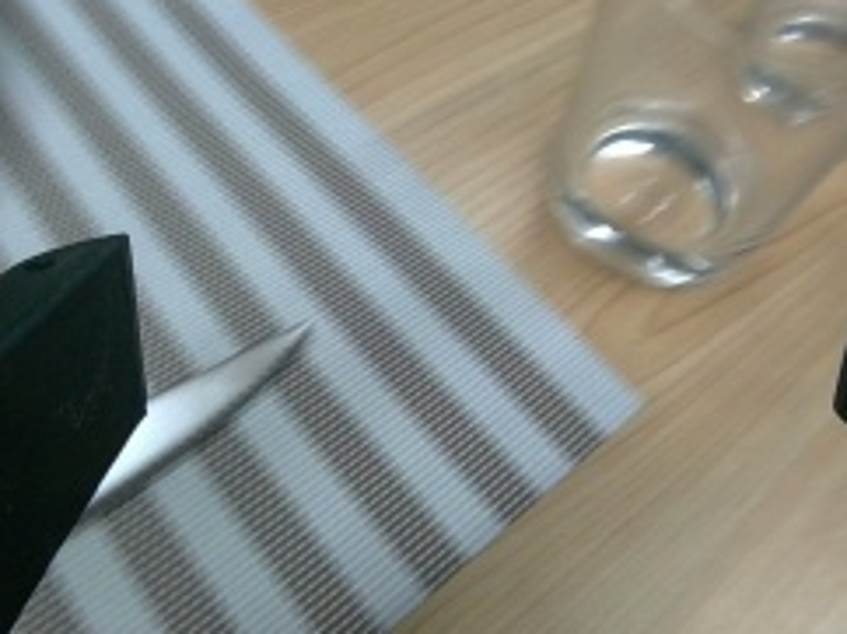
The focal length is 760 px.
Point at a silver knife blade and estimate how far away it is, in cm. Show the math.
Position in the image: (204, 404)
Opposite edges: (173, 390), (209, 437)
Size in pixels = sqrt((209 - 173)^2 + (437 - 390)^2) = 59 px
Real size: about 1.4 cm
Depth = focal length * real size / size in pixels = 760 * 1.4 / 59 = 18.0 cm
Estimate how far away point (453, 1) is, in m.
0.274
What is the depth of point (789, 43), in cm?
20.5
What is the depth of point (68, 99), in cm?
22.6
